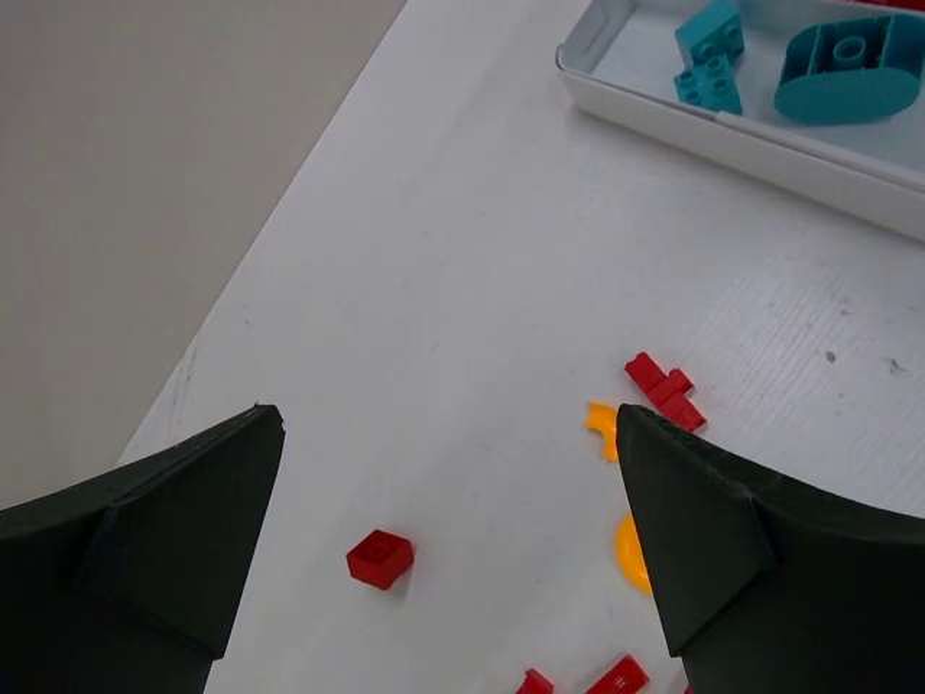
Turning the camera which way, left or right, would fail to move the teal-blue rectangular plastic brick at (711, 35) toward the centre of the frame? left
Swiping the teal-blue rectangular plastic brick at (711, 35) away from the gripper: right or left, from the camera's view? right
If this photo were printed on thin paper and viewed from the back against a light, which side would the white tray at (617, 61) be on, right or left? left
